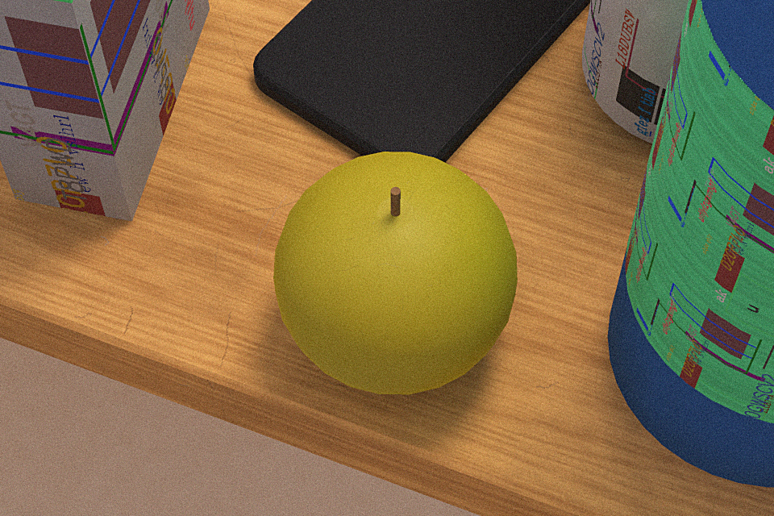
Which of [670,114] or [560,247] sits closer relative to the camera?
[670,114]

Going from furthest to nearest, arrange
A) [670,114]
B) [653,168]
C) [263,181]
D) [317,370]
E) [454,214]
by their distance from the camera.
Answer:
[263,181] → [317,370] → [454,214] → [653,168] → [670,114]

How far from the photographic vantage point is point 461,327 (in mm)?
395

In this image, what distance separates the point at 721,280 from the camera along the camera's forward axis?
348mm

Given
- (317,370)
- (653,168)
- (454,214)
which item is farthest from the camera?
(317,370)

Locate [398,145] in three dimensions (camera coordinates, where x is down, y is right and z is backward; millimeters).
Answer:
(-35, 4, -470)

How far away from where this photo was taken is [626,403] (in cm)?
43.3

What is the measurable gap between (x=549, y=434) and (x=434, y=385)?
0.040 metres

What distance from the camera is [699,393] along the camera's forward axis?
392 mm

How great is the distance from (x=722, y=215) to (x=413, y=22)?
0.619 feet

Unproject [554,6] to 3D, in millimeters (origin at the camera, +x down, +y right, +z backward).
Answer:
(-82, 55, -498)

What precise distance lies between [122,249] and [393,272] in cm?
11.0

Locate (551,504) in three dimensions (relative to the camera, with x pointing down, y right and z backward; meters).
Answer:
(0.068, 0.046, -0.419)

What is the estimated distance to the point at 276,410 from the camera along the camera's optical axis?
1.441 feet

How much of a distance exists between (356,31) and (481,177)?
2.59 inches

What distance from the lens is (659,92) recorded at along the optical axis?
0.451 m

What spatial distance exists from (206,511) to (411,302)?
2.820ft

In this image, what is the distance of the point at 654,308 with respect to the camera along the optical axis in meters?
0.386

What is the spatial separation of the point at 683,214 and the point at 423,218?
7.4 centimetres

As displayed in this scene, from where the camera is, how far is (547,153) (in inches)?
18.82

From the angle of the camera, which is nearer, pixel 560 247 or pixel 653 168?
pixel 653 168

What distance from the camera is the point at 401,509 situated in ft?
3.978
